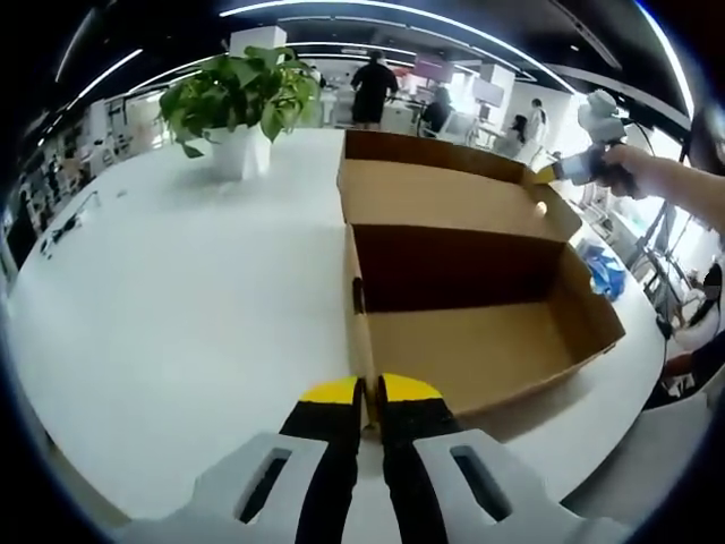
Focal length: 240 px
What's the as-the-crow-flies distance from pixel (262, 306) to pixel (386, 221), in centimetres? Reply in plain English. Measured point to point, pixel (262, 306) and pixel (386, 221) are 15.3 centimetres apart.
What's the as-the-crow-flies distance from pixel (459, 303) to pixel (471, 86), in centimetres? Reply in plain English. Measured point to point, pixel (459, 303) and pixel (471, 86) are 366.7 centimetres apart.
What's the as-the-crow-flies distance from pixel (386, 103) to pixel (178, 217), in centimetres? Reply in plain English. Measured point to point, pixel (386, 103) and pixel (178, 217) are 305.4 centimetres apart.
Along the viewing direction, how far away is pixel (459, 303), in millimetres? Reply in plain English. The distance from the camera to pixel (459, 303) is 247 millimetres.
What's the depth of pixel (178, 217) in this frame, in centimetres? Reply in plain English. The range from the camera to pixel (178, 217) is 32.6 centimetres.
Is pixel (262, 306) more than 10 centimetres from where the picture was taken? yes
